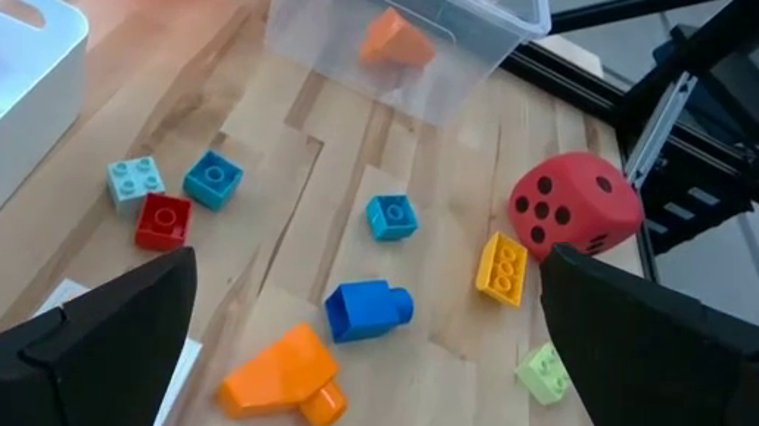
Estimate from the photo: is the pink-red die near (x=575, y=207) more than 20 centimetres from the gripper's fingertips in a straight line?
=> yes
If the gripper's fingertips can go 10 centimetres, is the blue brick near (x=369, y=307) too far away to reach in a straight line?
=> yes
What horizontal direction, left or right, takes the red plastic two-stud brick near (x=165, y=211) to the blue brick near (x=369, y=307) in this picture?
=> right
